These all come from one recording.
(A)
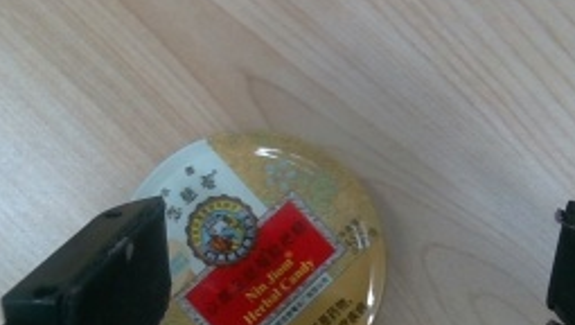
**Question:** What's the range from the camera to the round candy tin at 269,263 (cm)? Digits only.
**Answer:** 12.4

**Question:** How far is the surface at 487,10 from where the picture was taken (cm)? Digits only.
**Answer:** 16.4

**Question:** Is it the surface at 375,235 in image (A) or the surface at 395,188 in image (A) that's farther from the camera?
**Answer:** surface at 395,188 in image (A)

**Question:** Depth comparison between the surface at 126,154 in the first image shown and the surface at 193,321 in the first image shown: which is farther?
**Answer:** surface at 126,154 in the first image shown

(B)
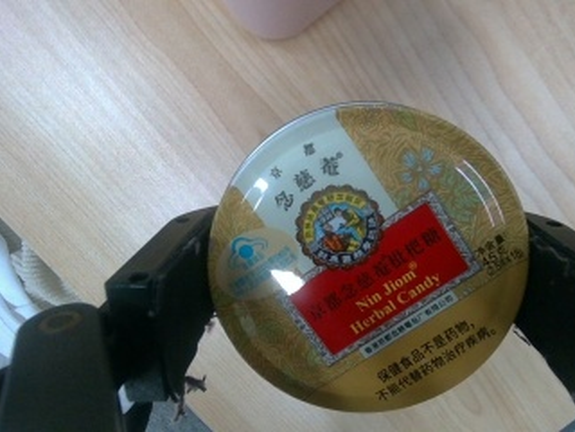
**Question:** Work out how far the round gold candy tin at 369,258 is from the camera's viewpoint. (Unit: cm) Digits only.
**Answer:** 7.7

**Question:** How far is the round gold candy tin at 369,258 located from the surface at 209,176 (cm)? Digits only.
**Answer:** 13.8

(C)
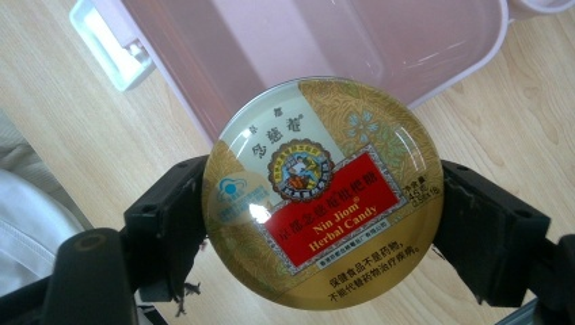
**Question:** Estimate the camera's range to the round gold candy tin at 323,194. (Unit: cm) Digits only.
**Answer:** 7.8

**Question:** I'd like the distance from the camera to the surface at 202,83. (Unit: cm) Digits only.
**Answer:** 25.1

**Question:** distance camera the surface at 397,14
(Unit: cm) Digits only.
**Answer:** 21.7

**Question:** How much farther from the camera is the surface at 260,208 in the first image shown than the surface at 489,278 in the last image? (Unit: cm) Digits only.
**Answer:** 5.8

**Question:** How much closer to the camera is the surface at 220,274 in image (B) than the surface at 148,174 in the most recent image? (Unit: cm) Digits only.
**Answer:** 17.8

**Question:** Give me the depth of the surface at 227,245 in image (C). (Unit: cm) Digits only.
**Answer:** 8.2

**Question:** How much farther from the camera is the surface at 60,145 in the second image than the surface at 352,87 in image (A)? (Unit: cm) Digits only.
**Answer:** 4.2

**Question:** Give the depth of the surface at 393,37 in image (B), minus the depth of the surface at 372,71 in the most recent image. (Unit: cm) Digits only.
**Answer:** -7.6

